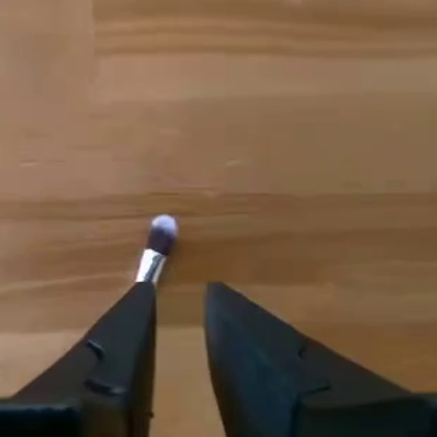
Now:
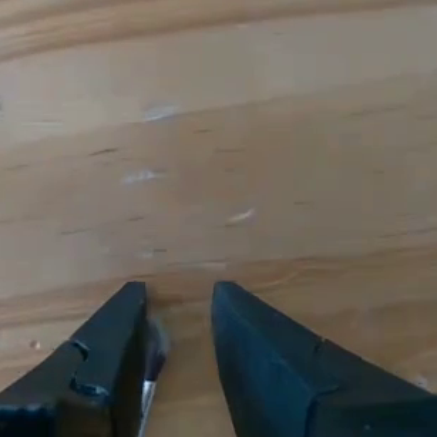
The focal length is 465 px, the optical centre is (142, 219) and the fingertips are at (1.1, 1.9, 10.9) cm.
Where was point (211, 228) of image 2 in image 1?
[212, 168]
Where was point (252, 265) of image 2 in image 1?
[236, 195]
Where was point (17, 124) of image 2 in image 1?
[105, 91]
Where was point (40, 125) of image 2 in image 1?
[119, 94]
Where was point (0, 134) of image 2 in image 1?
[93, 95]
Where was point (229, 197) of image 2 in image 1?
[228, 149]
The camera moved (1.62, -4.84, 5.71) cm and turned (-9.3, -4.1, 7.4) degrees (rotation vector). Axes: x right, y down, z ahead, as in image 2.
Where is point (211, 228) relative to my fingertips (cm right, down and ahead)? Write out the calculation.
In image 1: (212, 168)
Lens distortion: small
Corrected for the turn = (212, 168) rotated by (9.3, 4.1, -7.4) degrees = (237, 77)
Disparity in y = 77 - 228 = -151 px
Pixels from centre = 77 - 219 = -142 px
Depth = (focal length · move down - pixels from centre · move ahead) / disparity = (465 · (-4.84) - (-142) · 5.71) / (-151) = (-2250.6 - (-810.82)) / (-151) = -1439.78 / (-151) = 9.5 cm
Right of the camera = (x - centre x) · depth / focal length = (211 - 142) · 9.5 / 465 = 1.4 cm
Down from the camera = (y - centre y) · depth / focal length = (228 - 219) · 9.5 / 465 = 0.2 cm
Offset = (right, down, depth) - fingertips = (1.4, 0.2, 9.5) - (1.1, 1.9, 10.9) = (0.3, -1.7, -1.4) cm
If I closed now, would that point be between the fingertips? no
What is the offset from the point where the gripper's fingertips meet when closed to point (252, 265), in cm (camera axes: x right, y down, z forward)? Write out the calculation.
In image 1: (236, 195)
Lens distortion: small
Corrected for the turn = (236, 195) rotated by (9.3, 4.1, -7.4) degrees = (265, 102)
Disparity in y = 102 - 265 = -163 px
Pixels from centre = 102 - 219 = -117 px
Depth = (focal length · move down - pixels from centre · move ahead) / disparity = (465 · (-4.84) - (-117) · 5.71) / (-163) = (-2250.6 - (-668.07)) / (-163) = -1582.53 / (-163) = 9.7 cm
Right of the camera = (x - centre x) · depth / focal length = (252 - 142) · 9.7 / 465 = 2.3 cm
Down from the camera = (y - centre y) · depth / focal length = (265 - 219) · 9.7 / 465 = 1.0 cm
Offset = (right, down, depth) - fingertips = (2.3, 1.0, 9.7) - (1.1, 1.9, 10.9) = (1.2, -0.9, -1.2) cm
If I closed now, would that point be between the fingertips? maybe
